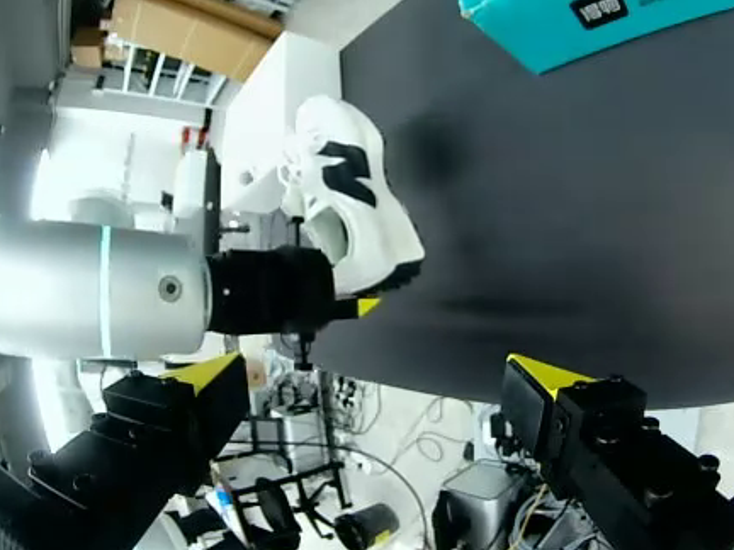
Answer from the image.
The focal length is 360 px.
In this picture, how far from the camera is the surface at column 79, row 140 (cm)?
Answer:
About 354.0 cm from the camera.
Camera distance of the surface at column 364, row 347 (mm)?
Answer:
650 mm from the camera.
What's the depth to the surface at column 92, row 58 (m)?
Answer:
Its depth is about 3.222 m.
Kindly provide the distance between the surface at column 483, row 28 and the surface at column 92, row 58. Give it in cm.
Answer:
~562.1 cm
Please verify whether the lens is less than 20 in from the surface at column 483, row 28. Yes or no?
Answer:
Yes
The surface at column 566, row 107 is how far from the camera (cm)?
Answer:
Its depth is about 34.2 cm.
